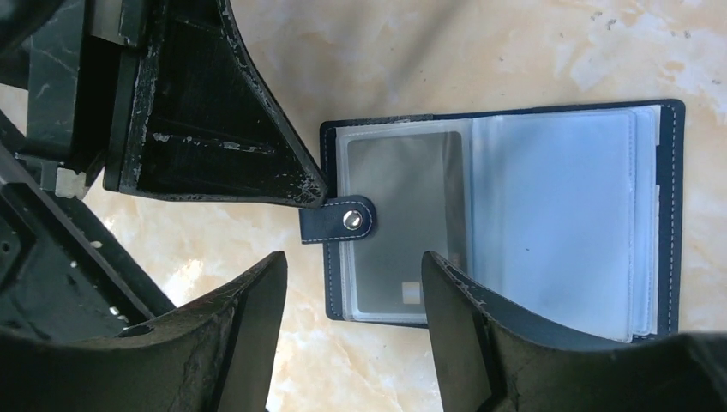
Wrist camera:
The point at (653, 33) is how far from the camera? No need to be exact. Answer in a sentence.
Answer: Relative to the camera, the point at (653, 33) sits at a depth of 0.15 metres.
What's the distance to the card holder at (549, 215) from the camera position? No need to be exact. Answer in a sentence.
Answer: From the viewpoint of this photo, the card holder at (549, 215) is 0.16 metres away.
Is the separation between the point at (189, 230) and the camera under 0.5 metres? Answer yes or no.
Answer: Yes.
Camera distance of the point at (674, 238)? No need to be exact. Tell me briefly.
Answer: The point at (674, 238) is at a depth of 0.15 metres.
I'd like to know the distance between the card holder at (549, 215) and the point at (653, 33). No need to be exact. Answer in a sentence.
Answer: Measured in 3D, the distance from the card holder at (549, 215) to the point at (653, 33) is 0.09 metres.
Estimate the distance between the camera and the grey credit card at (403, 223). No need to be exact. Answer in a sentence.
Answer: The distance from the camera to the grey credit card at (403, 223) is 0.18 metres.
